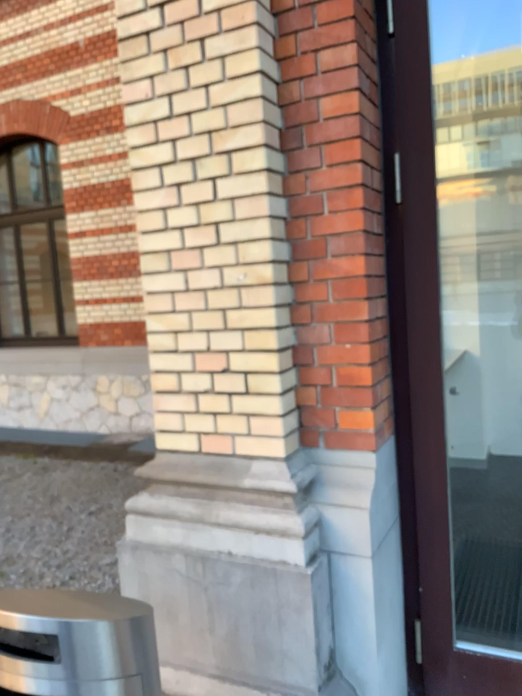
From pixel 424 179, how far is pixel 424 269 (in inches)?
11.7

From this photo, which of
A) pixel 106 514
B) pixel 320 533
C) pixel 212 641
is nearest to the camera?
pixel 320 533

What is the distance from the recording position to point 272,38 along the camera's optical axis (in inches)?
72.3

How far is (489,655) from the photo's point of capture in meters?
2.06

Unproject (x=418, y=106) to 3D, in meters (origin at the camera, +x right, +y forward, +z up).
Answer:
(0.52, 1.94, 0.77)

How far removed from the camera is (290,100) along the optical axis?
1.86m

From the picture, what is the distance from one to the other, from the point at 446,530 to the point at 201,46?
1825 millimetres

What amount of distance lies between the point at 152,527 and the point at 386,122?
1.59m

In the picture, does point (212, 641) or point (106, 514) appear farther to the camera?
point (106, 514)

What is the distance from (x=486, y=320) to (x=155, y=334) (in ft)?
11.0

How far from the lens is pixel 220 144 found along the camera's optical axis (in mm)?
1848

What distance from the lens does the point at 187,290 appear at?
1968mm

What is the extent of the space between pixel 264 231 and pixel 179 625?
1352 millimetres

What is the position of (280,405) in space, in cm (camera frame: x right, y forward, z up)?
(7, 189, -21)

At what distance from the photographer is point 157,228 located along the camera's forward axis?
1990mm

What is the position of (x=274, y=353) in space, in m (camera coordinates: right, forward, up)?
(0.05, 1.86, -0.04)

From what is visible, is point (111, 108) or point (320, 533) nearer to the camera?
point (320, 533)

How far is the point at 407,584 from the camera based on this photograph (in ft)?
6.87

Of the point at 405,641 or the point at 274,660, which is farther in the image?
the point at 405,641

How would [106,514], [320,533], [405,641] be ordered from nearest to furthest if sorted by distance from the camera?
[320,533], [405,641], [106,514]

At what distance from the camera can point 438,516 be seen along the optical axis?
6.70 feet

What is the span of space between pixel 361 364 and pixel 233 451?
1.68 ft

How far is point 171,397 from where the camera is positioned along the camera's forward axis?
2.07 meters
